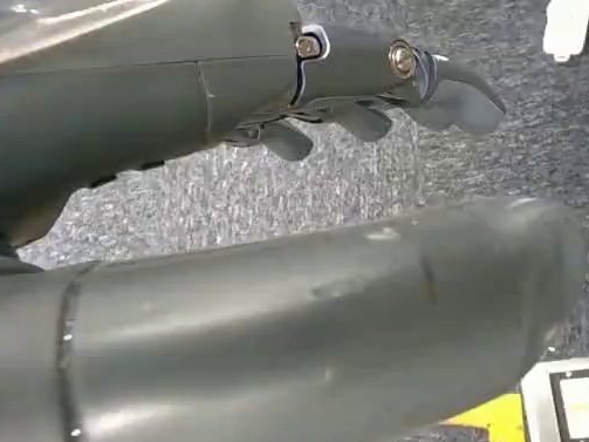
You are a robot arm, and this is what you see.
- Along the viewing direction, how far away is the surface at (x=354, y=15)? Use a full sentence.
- Relative to the camera, the surface at (x=354, y=15) sits at a depth of 85.4cm.
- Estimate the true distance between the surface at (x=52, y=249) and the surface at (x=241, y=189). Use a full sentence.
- Measured point to point, the surface at (x=52, y=249) and the surface at (x=241, y=189) are 41.3cm apart.
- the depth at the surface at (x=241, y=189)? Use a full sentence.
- The range from the camera to the surface at (x=241, y=189) is 86.7cm.
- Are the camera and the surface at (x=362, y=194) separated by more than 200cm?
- no
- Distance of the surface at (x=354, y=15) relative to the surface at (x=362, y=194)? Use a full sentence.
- The surface at (x=354, y=15) lies at a distance from the surface at (x=362, y=194) of about 31.7cm.
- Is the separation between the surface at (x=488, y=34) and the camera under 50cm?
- no
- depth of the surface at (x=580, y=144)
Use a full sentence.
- The distance between the lens and the surface at (x=580, y=144) is 63.3cm.
